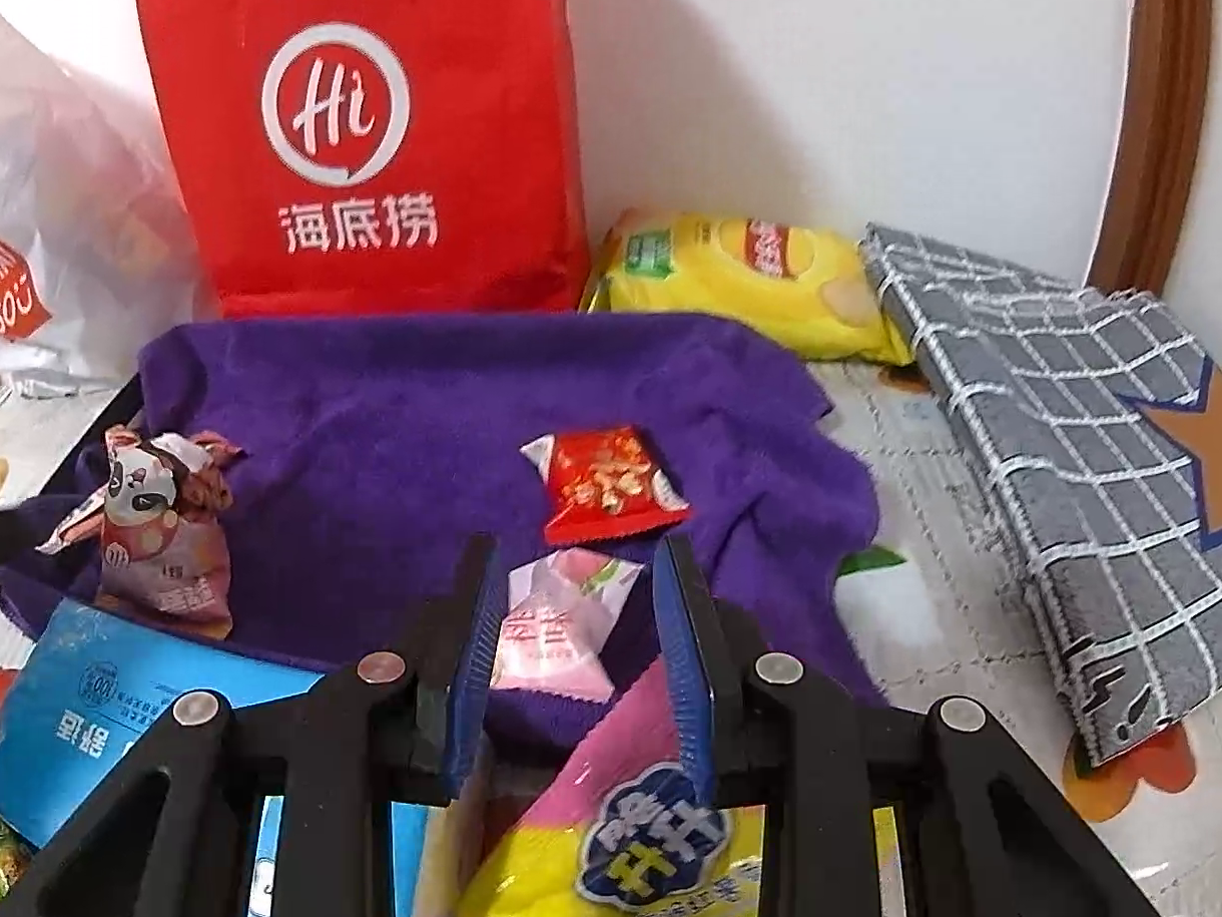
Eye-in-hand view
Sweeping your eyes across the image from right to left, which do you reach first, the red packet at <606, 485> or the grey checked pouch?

The grey checked pouch.

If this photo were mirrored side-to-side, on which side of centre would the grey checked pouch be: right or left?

Left.

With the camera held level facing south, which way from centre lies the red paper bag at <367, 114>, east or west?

East.

